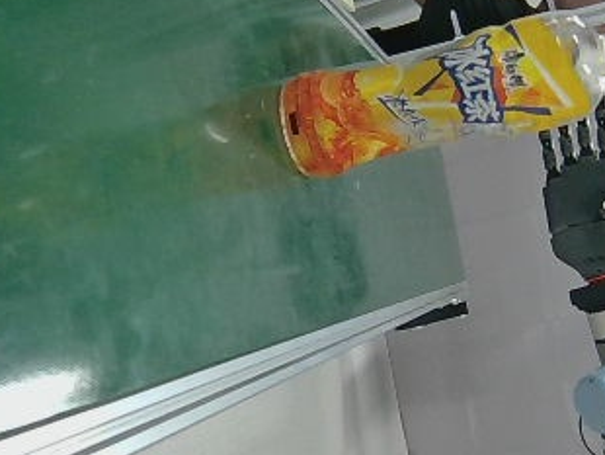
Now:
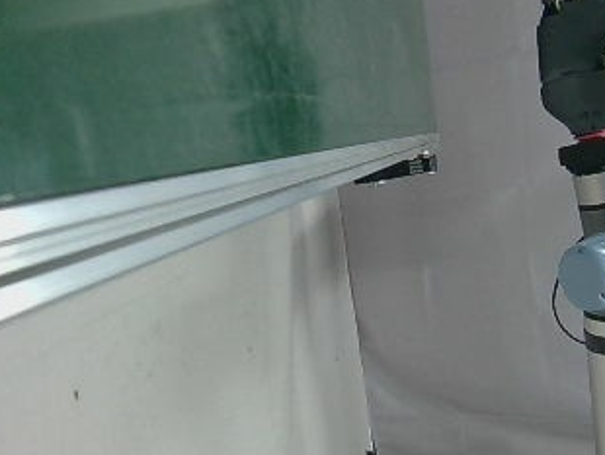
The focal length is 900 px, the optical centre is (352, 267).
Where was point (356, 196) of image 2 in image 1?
[401, 338]
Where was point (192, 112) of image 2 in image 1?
[251, 315]
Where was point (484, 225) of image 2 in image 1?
[520, 359]
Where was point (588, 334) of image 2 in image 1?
out of view
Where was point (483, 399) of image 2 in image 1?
out of view
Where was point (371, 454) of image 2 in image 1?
out of view
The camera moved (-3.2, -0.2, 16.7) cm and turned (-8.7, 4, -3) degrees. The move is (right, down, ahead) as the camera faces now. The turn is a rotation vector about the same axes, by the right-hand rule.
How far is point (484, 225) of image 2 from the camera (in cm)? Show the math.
Match in image 1: (520, 359)
Lens distortion: small
Corrected for the turn = (520, 359) rotated by (8.7, -4, 3) degrees = (454, 229)
Parallax in x = 454 − 484 = -30 px
Pixels from centre = 454 − 352 = 102 px
Depth = (focal length × move right − pixels from centre × move ahead) / parallax = (900 × (-3.2) − 102 × 16.7) / (-30) = (-2880 − 1703.4) / (-30) = -4583.4 / (-30) = 152.8 cm
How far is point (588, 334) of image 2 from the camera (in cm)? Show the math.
Match in image 1: out of view, so can't triangulate
Estimated depth ≈ 100.4 cm
